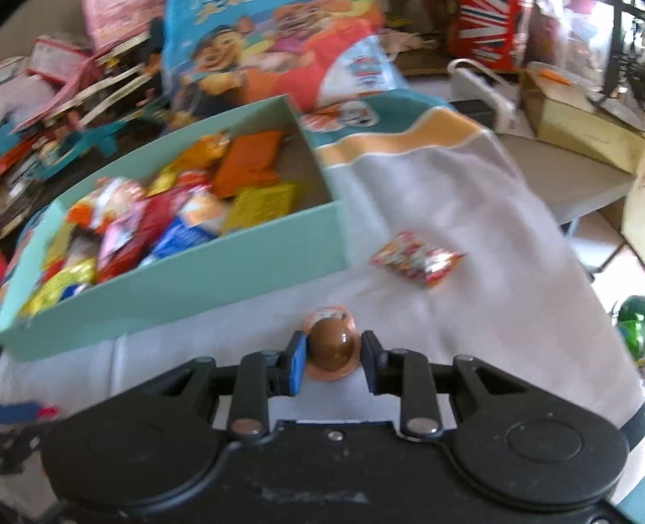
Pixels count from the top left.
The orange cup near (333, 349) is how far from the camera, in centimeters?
13.1
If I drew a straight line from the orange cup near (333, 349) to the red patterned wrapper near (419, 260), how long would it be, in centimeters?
9.8
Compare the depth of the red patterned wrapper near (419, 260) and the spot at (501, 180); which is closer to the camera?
red patterned wrapper near (419, 260)
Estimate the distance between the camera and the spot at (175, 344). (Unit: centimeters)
19.5
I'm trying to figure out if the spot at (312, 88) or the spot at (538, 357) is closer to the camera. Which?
spot at (538, 357)
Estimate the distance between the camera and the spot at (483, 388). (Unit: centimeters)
6.7
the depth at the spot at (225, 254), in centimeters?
17.6
